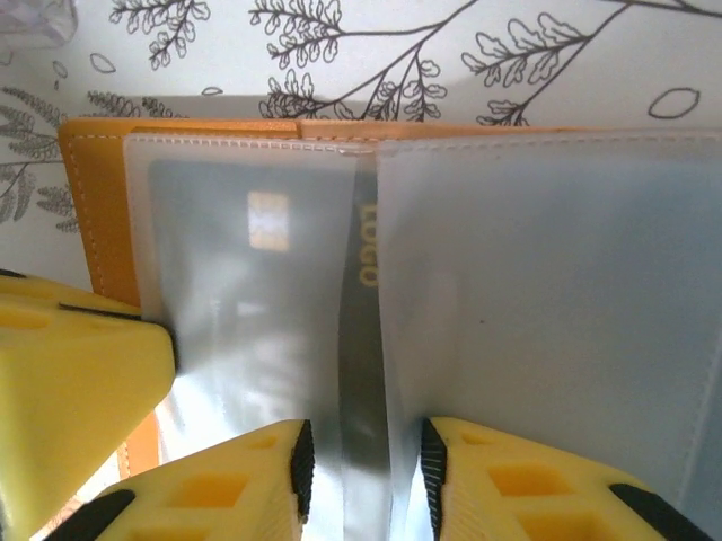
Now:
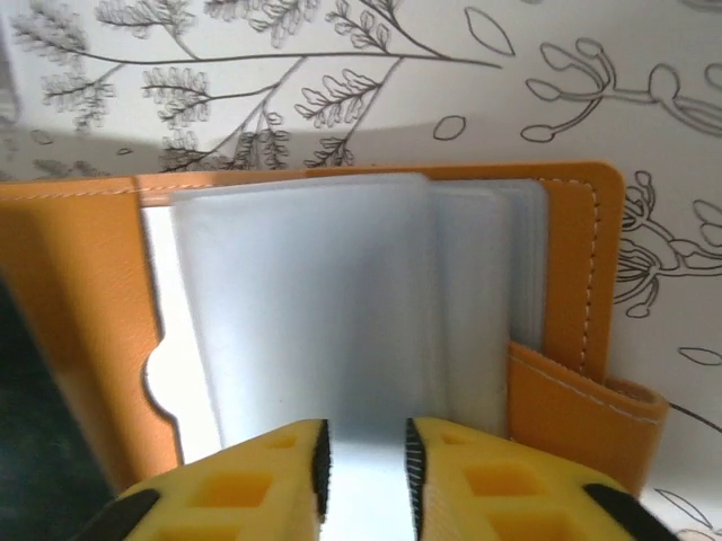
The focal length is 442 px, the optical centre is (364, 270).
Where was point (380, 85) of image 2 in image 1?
[589, 38]
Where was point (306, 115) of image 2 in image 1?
[475, 68]
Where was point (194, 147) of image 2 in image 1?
[311, 94]
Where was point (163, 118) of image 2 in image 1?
[273, 54]
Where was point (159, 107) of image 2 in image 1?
[270, 39]
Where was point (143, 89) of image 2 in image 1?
[252, 13]
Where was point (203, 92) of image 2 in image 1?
[335, 25]
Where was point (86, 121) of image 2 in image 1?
[166, 48]
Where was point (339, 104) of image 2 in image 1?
[524, 58]
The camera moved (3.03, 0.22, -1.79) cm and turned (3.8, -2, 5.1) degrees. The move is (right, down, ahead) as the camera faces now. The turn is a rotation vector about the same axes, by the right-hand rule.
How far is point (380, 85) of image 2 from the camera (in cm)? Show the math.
Match in image 1: (589, 38)
Lens distortion: small
Without the rotation = (589, 38) rotated by (-3.8, 2, -5.1) degrees = (581, 51)
Parallax in x = 581 - 380 = 201 px
Pixels from centre = 581 - 364 = 217 px
Depth = (focal length · move right - pixels from centre · move ahead) / parallax = (442 · 3.03 - 217 · (-1.79)) / 201 = (1339.26 - (-388.43)) / 201 = 1727.69 / 201 = 8.6 cm
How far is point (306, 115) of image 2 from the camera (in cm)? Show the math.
Match in image 1: (475, 68)
Lens distortion: small
Without the rotation = (475, 68) rotated by (-3.8, 2, -5.1) degrees = (471, 91)
Parallax in x = 471 - 306 = 165 px
Pixels from centre = 471 - 364 = 107 px
Depth = (focal length · move right - pixels from centre · move ahead) / parallax = (442 · 3.03 - 107 · (-1.79)) / 165 = (1339.26 - (-191.53)) / 165 = 1530.79 / 165 = 9.3 cm
